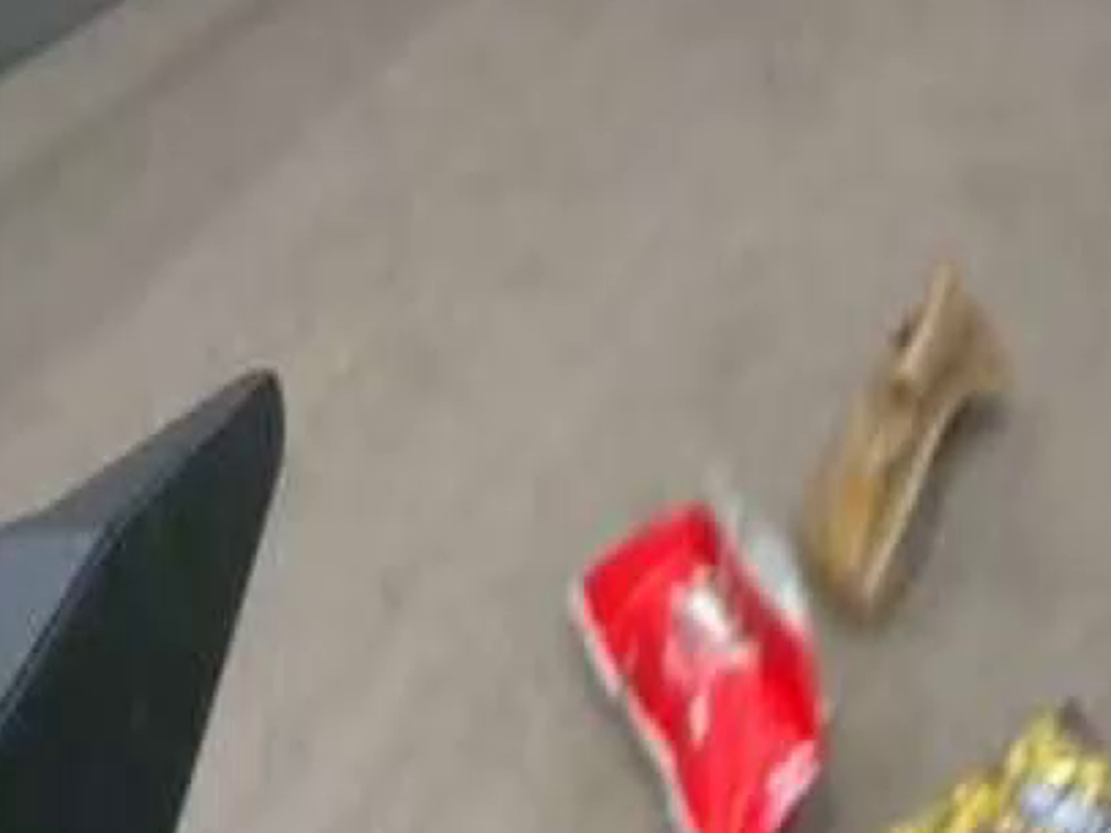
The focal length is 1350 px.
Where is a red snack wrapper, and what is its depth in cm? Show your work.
Pixel: (702, 651)
Edge pixels: (641, 530), (788, 820)
Apparent span = √((788 − 641)² + (820 − 530)²) = 325 px
Actual span ≈ 14.9 cm
Distance from the camera = focal length × actual span ÷ apparent span = 1350 × 14.9 ÷ 325 = 61.9 cm
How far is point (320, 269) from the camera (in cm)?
93.1
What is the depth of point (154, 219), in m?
0.987
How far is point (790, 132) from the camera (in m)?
1.073
